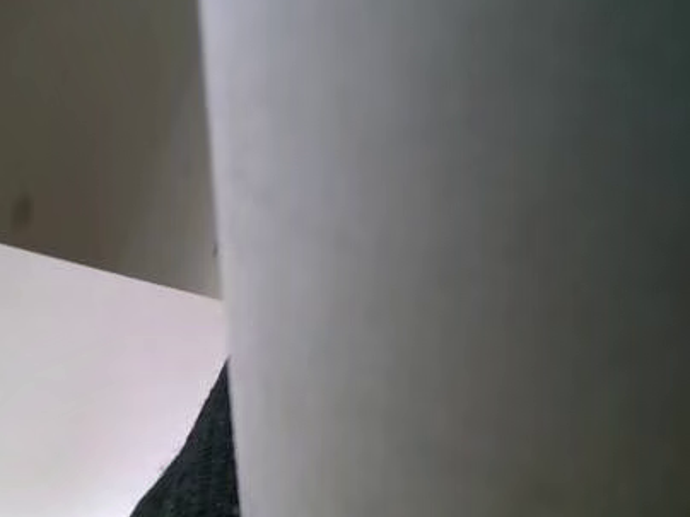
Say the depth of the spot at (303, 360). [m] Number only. 0.054
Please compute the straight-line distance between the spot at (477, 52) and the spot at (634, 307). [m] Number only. 0.020
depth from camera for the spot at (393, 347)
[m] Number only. 0.050
